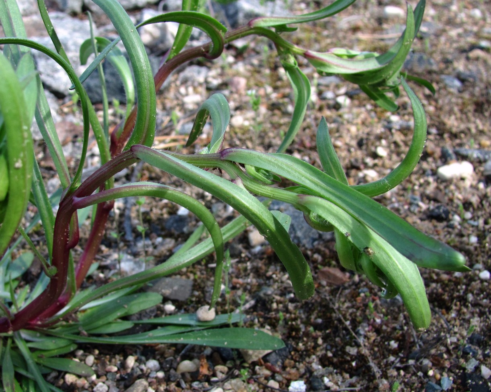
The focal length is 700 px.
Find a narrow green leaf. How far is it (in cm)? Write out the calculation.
Location: (357, 207)
Opposite edges: (228, 148), (467, 268)
Span in pixels = sqrt((467 - 228)^2 + (268 - 148)^2) = 267 px
Actual span: about 5.9 cm
Distance = focal length * actual span / span in pixels = 700 * 5.9 / 267 = 15.5 cm
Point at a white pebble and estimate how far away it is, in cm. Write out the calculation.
Location: (455, 170)
Opposite edges: (436, 173), (473, 168)
Span in pixels = sqrt((473 - 436)^2 + (173 - 168)^2) = 37 px
Actual span: about 1.3 cm
Distance = focal length * actual span / span in pixels = 700 * 1.3 / 37 = 24.6 cm
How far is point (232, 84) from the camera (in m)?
0.29
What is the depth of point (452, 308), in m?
0.21
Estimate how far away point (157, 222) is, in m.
0.24
